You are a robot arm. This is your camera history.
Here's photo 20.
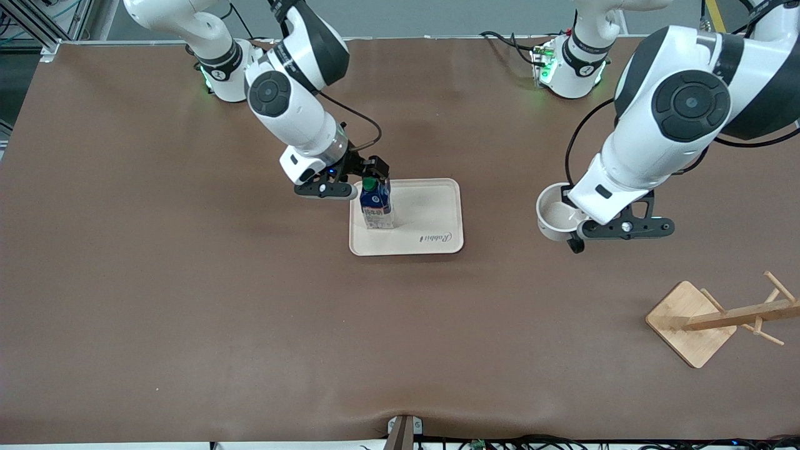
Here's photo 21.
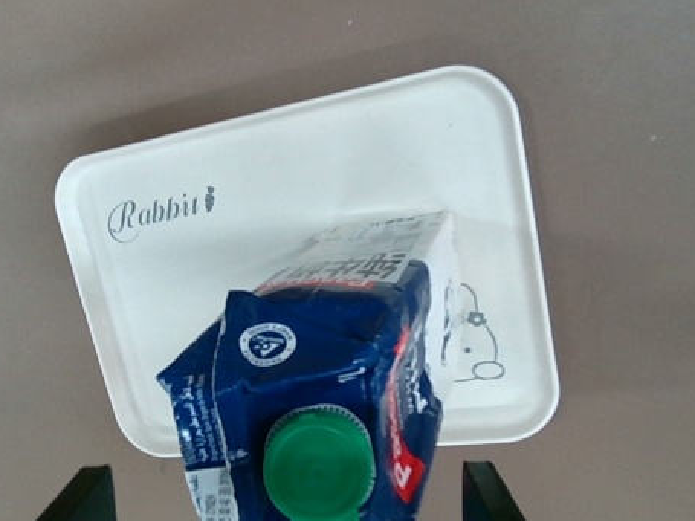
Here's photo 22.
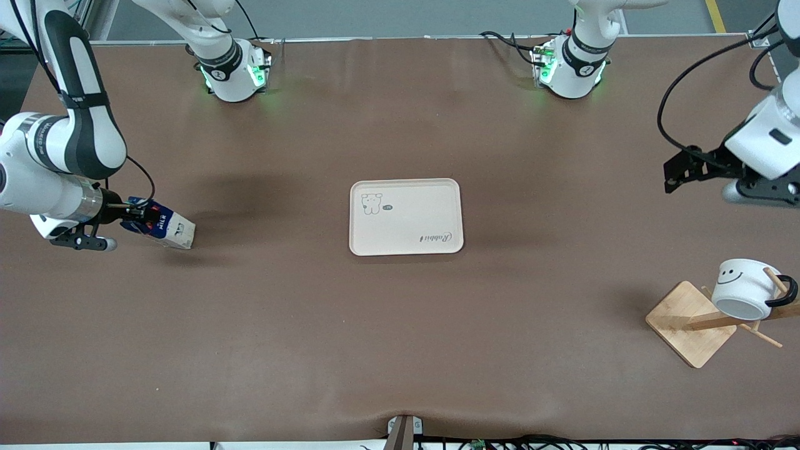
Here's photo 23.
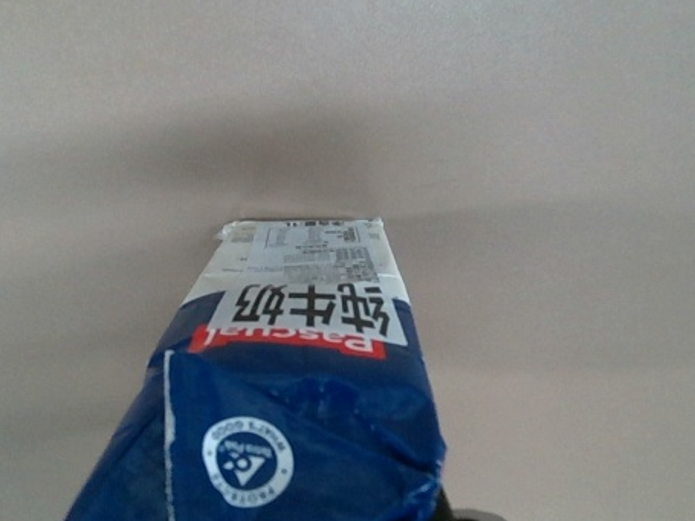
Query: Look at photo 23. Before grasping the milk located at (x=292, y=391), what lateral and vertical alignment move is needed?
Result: 3mm to the right; 35mm up
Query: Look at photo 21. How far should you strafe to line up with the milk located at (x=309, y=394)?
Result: 6mm to the right
